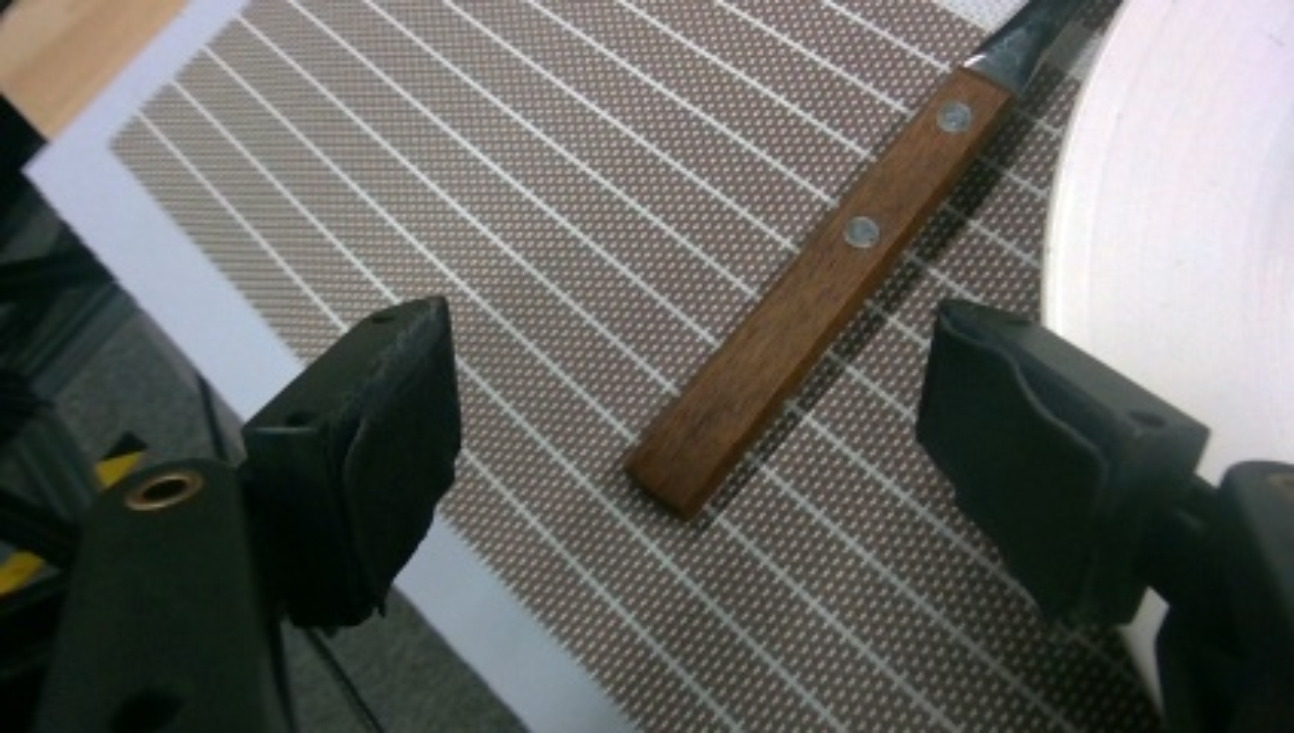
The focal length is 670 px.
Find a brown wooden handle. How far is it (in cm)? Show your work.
Location: (694, 444)
Edge pixels: (654, 493), (985, 81)
Size in the image = √((985 − 654)² + (493 − 81)²) = 528 px
Actual size ≈ 10.1 cm
Distance from the camera = focal length × actual size / size in the image = 670 × 10.1 / 528 = 12.8 cm
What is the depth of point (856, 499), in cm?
12.1
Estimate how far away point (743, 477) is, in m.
0.126
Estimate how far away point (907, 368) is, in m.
0.125
